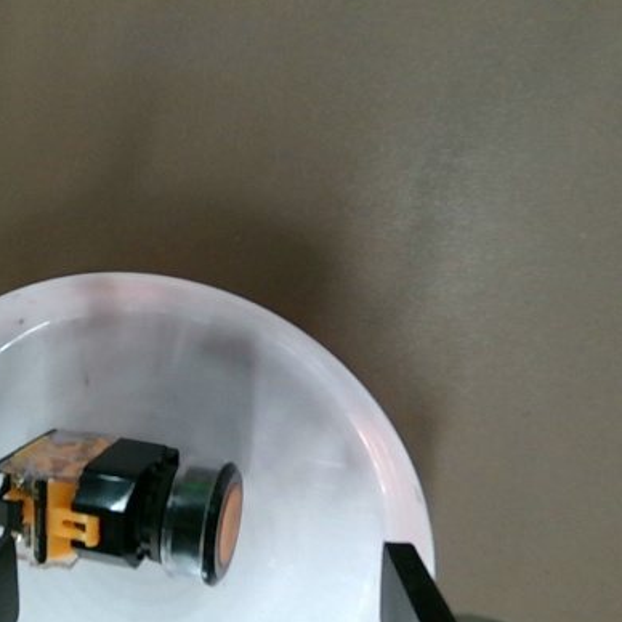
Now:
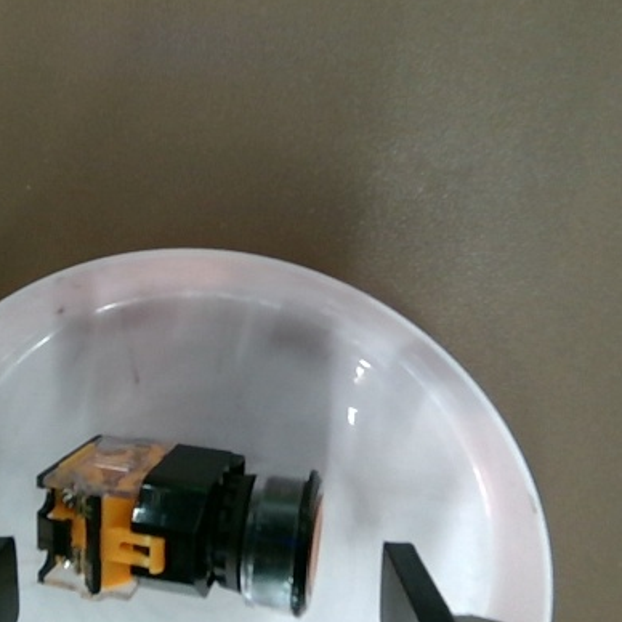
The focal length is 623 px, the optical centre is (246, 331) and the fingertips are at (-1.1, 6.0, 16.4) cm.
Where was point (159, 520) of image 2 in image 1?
[95, 501]
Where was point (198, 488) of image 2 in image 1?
[129, 475]
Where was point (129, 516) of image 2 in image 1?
[69, 498]
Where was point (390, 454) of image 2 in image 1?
[302, 450]
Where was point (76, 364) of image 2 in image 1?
[35, 367]
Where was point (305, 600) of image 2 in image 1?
[215, 571]
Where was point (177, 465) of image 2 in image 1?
[116, 456]
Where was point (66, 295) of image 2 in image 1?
[26, 308]
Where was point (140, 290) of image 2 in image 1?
[89, 306]
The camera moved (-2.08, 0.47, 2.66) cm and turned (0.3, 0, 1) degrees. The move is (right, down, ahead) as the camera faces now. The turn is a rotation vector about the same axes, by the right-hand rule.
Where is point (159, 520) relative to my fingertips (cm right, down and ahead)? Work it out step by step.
In image 1: (95, 501)
Lens distortion: small
Corrected for the turn = (95, 501) rotated by (-0.3, 0, -1) degrees = (98, 507)
Disparity in x = 98 - 159 = -61 px
Pixels from centre = 98 - 246 = -148 px
Depth = (focal length * move right - pixels from centre * move ahead) / disparity = (623 * (-2.08) - (-148) * 2.66) / (-61) = (-1295.84 - (-393.68)) / (-61) = -902.16 / (-61) = 14.8 cm
Right of the camera = (x - centre x) * depth / focal length = (159 - 246) * 14.8 / 623 = -2.1 cm
Down from the camera = (y - centre y) * depth / focal length = (520 - 331) * 14.8 / 623 = 4.5 cm
Offset = (right, down, depth) - fingertips = (-2.1, 4.5, 14.8) - (-1.1, 6.0, 16.4) = (-1.0, -1.5, -1.6) cm
Between the fingers? maybe
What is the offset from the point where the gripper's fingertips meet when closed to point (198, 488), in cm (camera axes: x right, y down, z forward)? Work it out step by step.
In image 1: (129, 475)
Lens distortion: small
Corrected for the turn = (129, 475) rotated by (-0.3, 0, -1) degrees = (131, 480)
Disparity in x = 131 - 198 = -67 px
Pixels from centre = 131 - 246 = -115 px
Depth = (focal length * move right - pixels from centre * move ahead) / disparity = (623 * (-2.08) - (-115) * 2.66) / (-67) = (-1295.84 - (-305.9)) / (-67) = -989.94 / (-67) = 14.8 cm
Right of the camera = (x - centre x) * depth / focal length = (198 - 246) * 14.8 / 623 = -1.1 cm
Down from the camera = (y - centre y) * depth / focal length = (488 - 331) * 14.8 / 623 = 3.7 cm
Offset = (right, down, depth) - fingertips = (-1.1, 3.7, 14.8) - (-1.1, 6.0, 16.4) = (0.0, -2.3, -1.6) cm
Between the fingers? no
